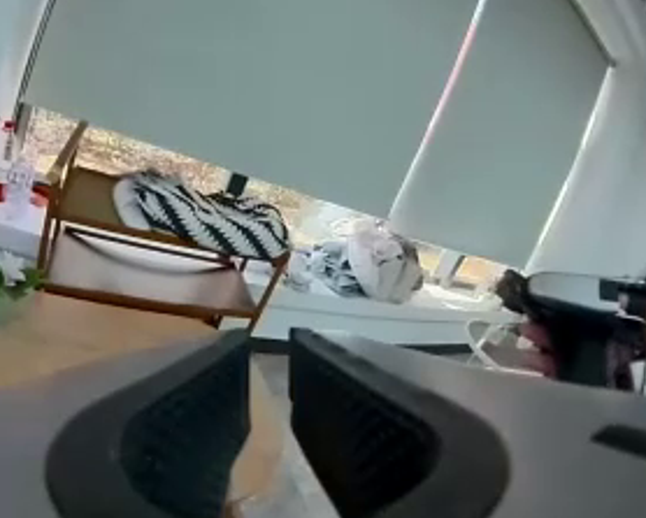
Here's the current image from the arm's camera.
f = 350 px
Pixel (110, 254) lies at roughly 101 cm from the camera.
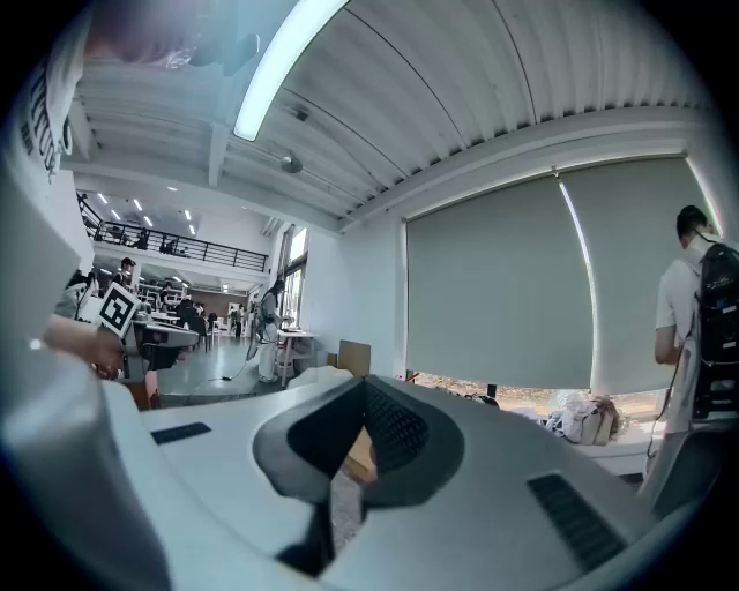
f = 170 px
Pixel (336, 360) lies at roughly 245 cm from the camera.
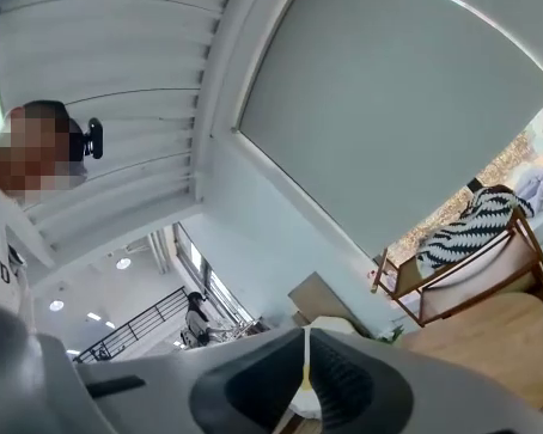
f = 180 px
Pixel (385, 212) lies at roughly 106 cm from the camera.
